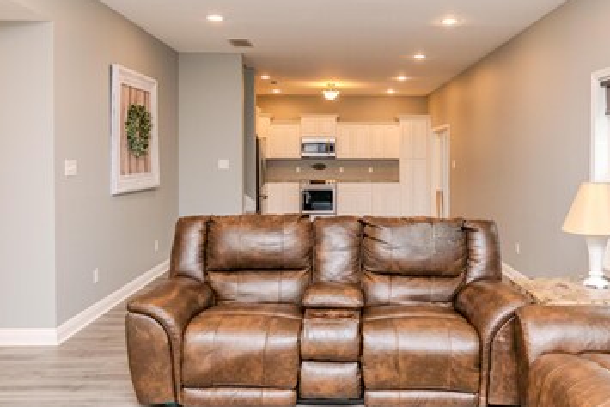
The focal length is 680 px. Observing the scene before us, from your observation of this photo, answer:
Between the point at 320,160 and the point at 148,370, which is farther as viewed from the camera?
the point at 320,160

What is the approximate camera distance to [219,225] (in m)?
4.06

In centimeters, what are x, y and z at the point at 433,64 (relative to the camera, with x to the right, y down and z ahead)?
(167, -181, 879)

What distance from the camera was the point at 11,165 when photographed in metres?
4.89

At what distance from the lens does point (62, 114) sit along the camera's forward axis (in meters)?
5.05

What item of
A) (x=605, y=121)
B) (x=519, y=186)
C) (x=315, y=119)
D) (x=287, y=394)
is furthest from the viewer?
(x=315, y=119)

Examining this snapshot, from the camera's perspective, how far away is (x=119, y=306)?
6175 mm

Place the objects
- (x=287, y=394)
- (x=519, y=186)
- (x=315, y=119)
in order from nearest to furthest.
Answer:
(x=287, y=394), (x=519, y=186), (x=315, y=119)

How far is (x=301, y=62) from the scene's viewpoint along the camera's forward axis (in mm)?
8843

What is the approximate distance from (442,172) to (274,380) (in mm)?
8791

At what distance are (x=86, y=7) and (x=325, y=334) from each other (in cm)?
347

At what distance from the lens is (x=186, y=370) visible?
3.43 m

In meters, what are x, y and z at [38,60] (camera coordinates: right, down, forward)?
(-1.75, -0.95, 4.88)

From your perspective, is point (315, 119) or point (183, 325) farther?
point (315, 119)

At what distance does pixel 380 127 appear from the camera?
12.5 m

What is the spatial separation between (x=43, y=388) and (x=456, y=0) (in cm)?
394

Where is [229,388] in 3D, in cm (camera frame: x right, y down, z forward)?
(-37, 92, 344)

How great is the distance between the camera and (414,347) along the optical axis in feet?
10.8

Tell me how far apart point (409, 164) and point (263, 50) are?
5.10 meters

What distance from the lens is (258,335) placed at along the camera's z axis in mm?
3385

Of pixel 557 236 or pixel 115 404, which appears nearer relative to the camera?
pixel 115 404

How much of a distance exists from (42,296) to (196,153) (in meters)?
3.55

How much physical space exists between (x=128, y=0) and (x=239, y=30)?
4.30 ft
